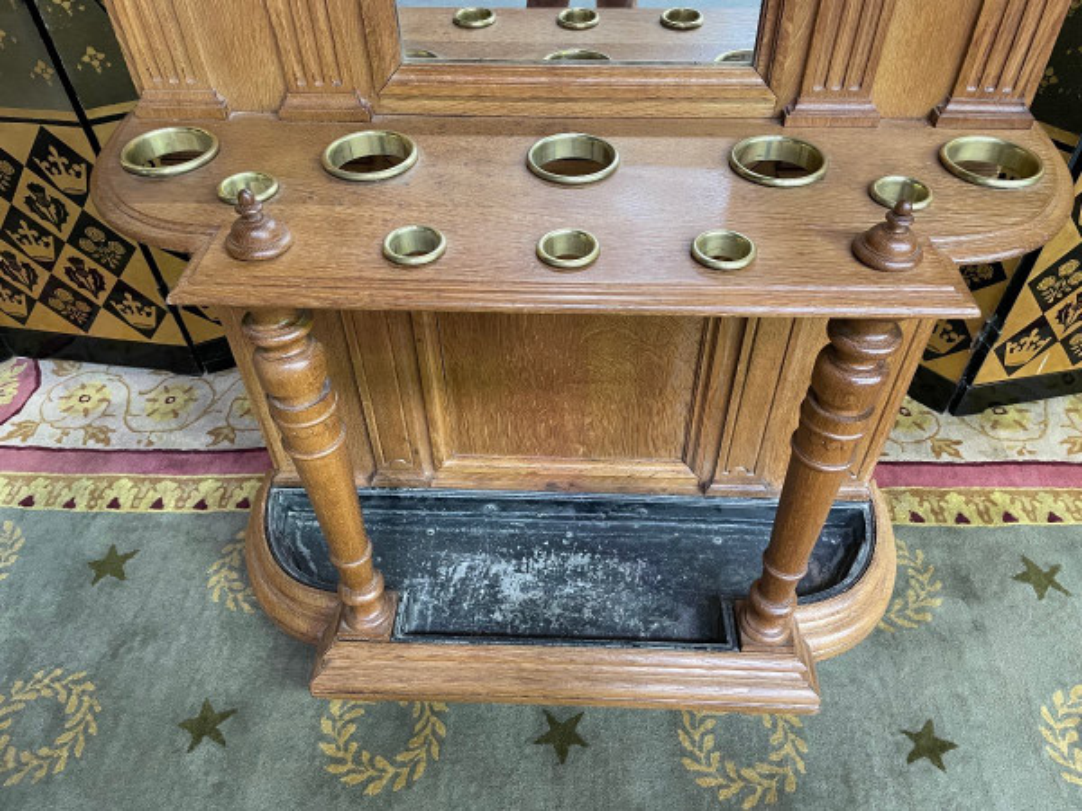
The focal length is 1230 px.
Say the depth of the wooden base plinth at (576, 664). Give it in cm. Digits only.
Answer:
153.1
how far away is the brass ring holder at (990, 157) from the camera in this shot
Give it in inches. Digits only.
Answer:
52.5
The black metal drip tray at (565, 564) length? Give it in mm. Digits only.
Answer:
782
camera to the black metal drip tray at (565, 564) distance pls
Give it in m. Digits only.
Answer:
1.633
